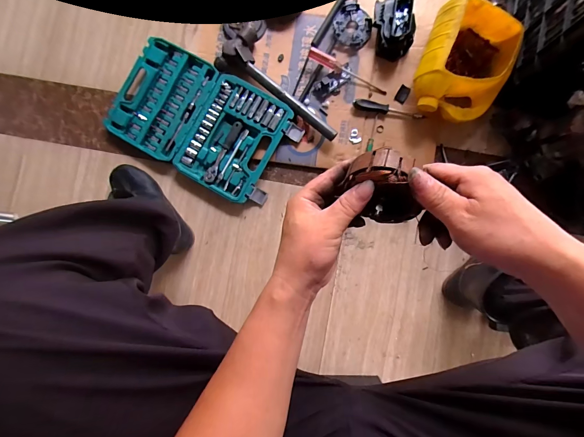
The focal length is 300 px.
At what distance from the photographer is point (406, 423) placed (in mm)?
329

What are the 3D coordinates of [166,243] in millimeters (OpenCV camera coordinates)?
(-225, 45, 531)

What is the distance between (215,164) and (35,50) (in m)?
0.63

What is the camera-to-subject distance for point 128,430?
0.28m

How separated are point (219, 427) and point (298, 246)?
17.0 cm

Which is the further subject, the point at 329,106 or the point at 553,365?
the point at 329,106

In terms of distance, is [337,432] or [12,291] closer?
[12,291]

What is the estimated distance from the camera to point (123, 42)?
75.8 cm

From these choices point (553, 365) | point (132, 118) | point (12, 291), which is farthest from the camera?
point (132, 118)

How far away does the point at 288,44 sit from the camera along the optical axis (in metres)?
0.72

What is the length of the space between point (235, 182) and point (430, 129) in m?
0.47

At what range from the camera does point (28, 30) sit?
0.83m

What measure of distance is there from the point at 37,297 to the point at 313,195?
252 mm

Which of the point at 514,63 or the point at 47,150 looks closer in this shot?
the point at 514,63

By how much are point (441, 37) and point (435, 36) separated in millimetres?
19

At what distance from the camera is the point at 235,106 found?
68.4 centimetres

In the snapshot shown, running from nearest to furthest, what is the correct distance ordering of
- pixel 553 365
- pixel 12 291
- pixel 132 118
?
pixel 12 291, pixel 553 365, pixel 132 118

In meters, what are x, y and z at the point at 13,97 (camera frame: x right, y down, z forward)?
(-0.749, -0.327, 0.797)

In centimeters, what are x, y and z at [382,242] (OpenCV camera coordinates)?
(21.2, 5.7, 69.0)

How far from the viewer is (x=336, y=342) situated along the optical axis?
2.238 ft

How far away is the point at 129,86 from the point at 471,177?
78.5cm

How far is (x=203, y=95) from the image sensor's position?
69.2cm

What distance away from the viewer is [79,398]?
10.05 inches
